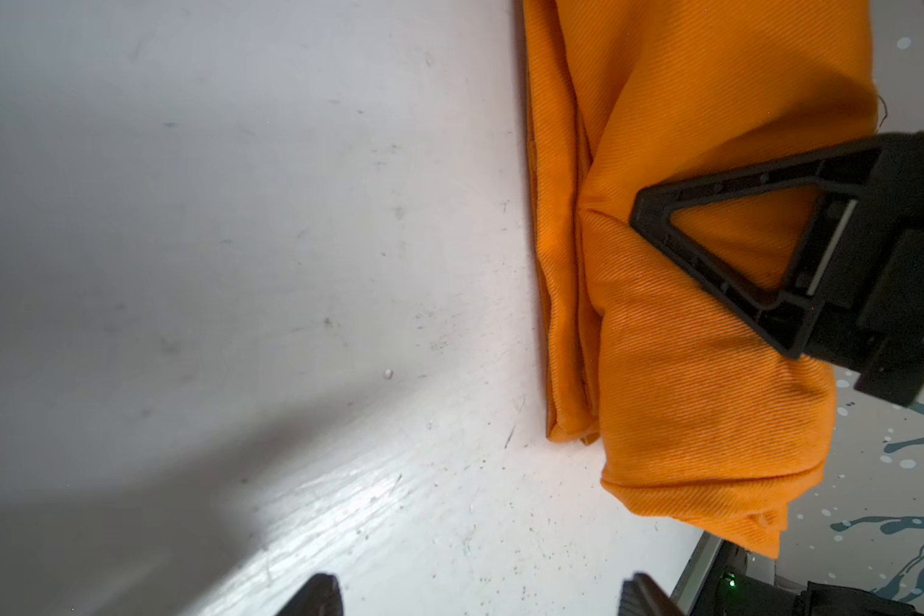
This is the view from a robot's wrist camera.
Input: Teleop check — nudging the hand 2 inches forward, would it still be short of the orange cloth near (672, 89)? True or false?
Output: True
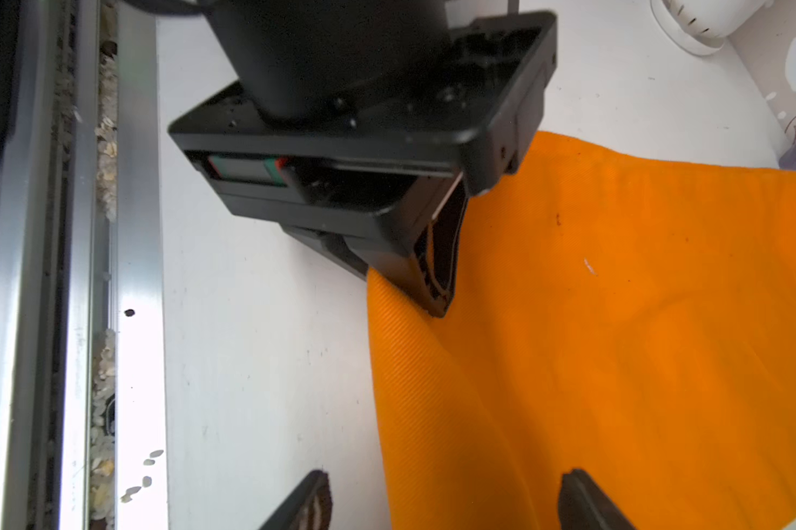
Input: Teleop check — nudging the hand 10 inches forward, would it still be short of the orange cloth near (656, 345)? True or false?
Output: False
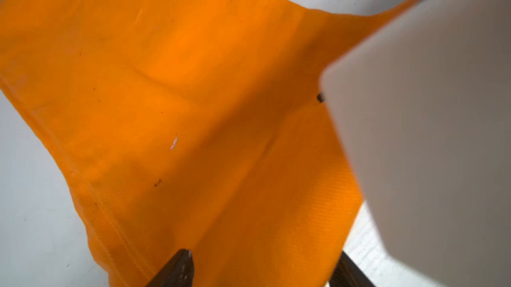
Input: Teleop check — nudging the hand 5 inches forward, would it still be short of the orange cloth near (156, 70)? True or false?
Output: True
